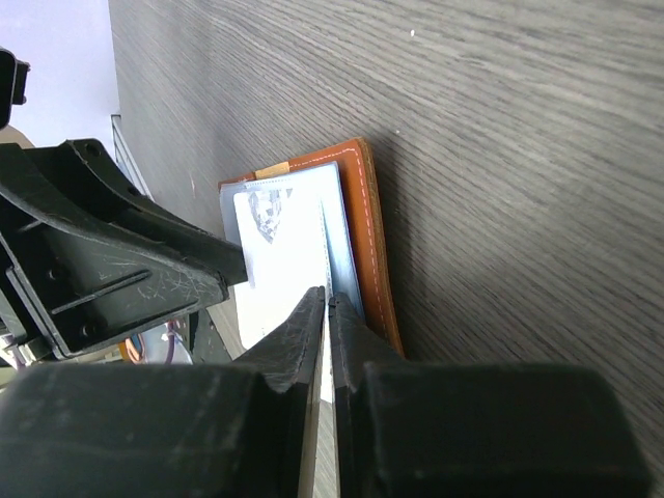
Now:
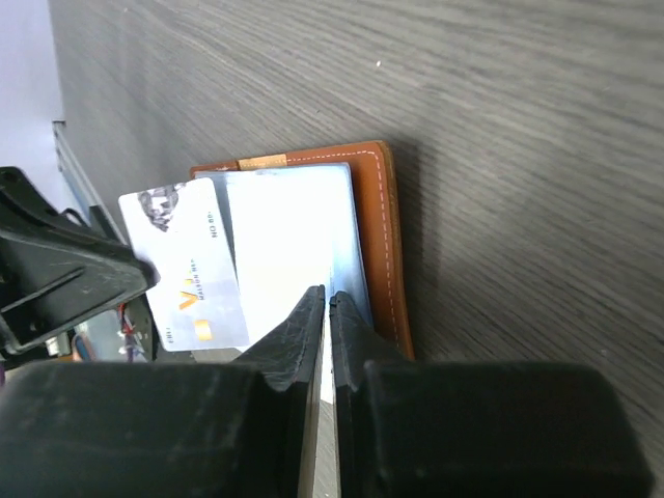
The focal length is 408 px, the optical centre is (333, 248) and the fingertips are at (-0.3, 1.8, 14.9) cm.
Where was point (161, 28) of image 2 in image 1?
[200, 14]
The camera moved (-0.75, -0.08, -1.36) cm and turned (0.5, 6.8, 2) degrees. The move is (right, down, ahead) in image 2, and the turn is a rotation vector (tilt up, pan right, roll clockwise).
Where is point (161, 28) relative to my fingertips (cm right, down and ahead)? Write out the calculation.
In image 1: (200, 14)
Lens distortion: small
With the camera's turn undone = (200, 14) rotated by (-0.5, -6.8, -2) degrees = (136, 13)
Shift in x = 136 − 161 = -25 px
Pixels from centre = 136 − 333 = -197 px
Depth = (focal length × move right − pixels from centre × move ahead) ÷ shift = (408 × (-0.75) − (-197) × (-1.36)) ÷ (-25) = (-306 − 267.92) ÷ (-25) = -573.92 ÷ (-25) = 23.0 cm
Right of the camera ≈ -9.8 cm
Down from the camera ≈ -12.6 cm
From the fingertips = (right, down, depth) − fingertips = (-9.8, -12.6, 23.0) − (-0.3, 1.8, 14.9) = (-9.5, -14.4, 8.1) cm
Would the fingertips close on that exact spot? no
